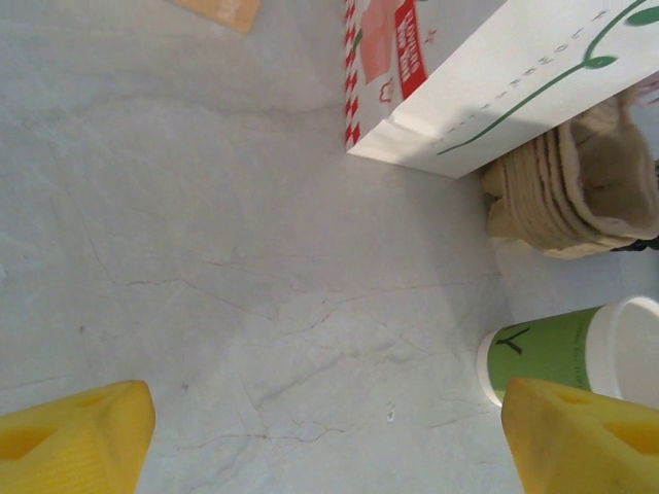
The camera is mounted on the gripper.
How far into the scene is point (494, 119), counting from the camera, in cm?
25.7 cm, roughly.
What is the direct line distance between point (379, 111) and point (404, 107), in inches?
The distance is about 0.9 in.
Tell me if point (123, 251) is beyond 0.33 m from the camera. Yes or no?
no
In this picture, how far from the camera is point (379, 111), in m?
About 0.270 m from the camera.
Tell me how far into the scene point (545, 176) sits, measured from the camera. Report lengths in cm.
It's 28.0 cm away.
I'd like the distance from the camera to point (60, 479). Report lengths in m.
The camera is 0.063 m from point (60, 479).
